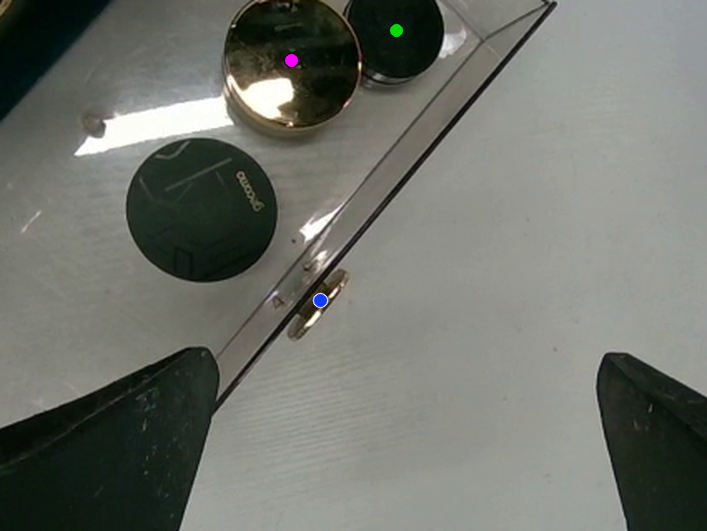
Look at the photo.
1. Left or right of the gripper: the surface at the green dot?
Left.
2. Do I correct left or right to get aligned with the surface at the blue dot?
Left.
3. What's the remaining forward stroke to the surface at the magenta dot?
6.1 inches.
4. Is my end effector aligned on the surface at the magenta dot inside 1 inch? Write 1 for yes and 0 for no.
0
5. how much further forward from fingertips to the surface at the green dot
7.4 inches.
